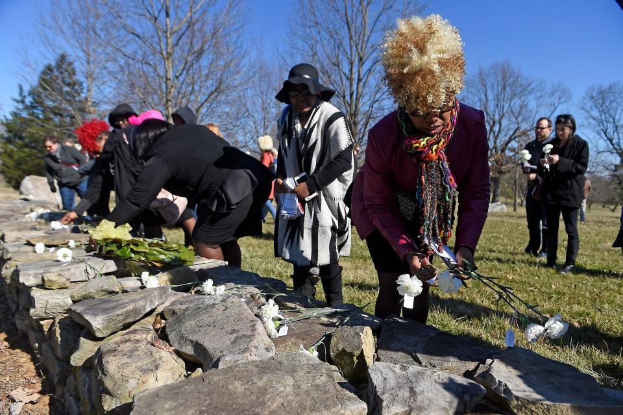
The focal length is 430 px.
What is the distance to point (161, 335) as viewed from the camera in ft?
7.15

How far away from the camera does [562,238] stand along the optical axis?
342 inches

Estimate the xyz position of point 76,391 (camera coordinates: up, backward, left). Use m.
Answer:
(-0.94, -2.17, 1.20)

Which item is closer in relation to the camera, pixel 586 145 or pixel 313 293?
pixel 313 293

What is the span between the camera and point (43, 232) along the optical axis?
471 cm

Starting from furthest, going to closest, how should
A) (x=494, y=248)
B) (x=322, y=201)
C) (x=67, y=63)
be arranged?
(x=67, y=63)
(x=494, y=248)
(x=322, y=201)

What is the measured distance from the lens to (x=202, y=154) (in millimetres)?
3355

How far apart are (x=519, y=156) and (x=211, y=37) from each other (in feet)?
26.7

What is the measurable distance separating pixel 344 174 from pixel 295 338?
1.50 metres

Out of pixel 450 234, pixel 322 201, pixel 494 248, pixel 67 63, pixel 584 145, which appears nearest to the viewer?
pixel 450 234

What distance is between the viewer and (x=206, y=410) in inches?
53.0

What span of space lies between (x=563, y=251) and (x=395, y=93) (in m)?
6.39

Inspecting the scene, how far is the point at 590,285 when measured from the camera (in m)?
4.51

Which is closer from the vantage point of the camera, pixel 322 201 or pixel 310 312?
pixel 310 312

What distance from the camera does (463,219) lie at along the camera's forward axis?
2109mm

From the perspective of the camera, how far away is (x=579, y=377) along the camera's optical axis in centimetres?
150

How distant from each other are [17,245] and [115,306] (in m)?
2.62

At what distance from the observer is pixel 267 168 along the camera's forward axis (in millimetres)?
3559

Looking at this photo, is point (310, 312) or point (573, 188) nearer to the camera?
point (310, 312)

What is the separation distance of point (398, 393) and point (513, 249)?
6.40 m

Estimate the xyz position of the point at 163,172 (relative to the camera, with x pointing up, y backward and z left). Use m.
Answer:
(0.27, -3.24, 1.13)

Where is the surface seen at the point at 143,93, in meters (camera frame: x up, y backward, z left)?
(3.05, -11.41, 4.50)

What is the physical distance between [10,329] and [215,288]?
2.43 metres
